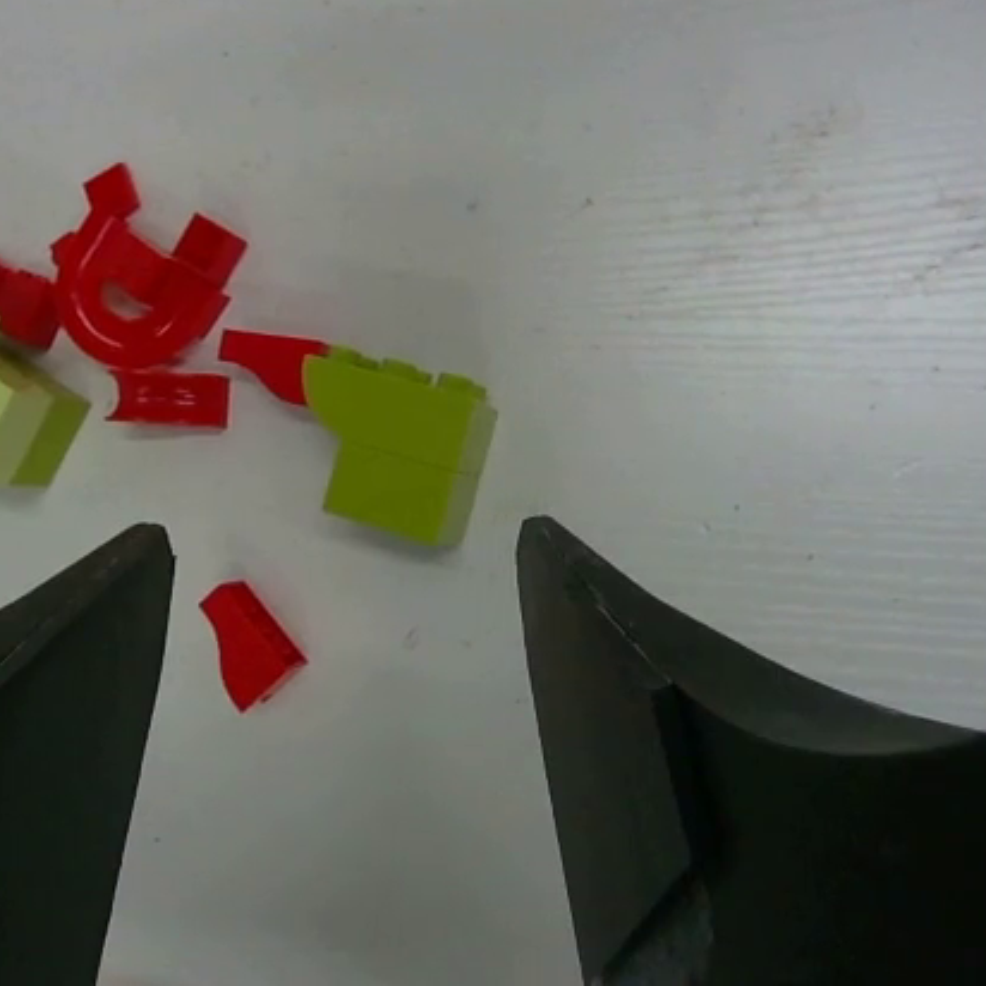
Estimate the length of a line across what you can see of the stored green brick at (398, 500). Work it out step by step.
Physical span ≈ 1.9 cm
Opposite edges: (391, 532), (409, 460)
Span in pixels = √((409 - 391)² + (532 - 460)²) = 74 px
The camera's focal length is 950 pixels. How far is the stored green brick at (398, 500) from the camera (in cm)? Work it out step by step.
Depth = focal length × physical span / span in pixels = 950 × 1.9 / 74 = 24.4 cm
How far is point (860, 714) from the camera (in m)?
0.073
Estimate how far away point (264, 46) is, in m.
0.297
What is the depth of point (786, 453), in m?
0.241
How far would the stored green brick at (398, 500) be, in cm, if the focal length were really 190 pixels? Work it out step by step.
Depth = focal length × physical span / span in pixels = 190 × 1.9 / 74 = 4.9 cm
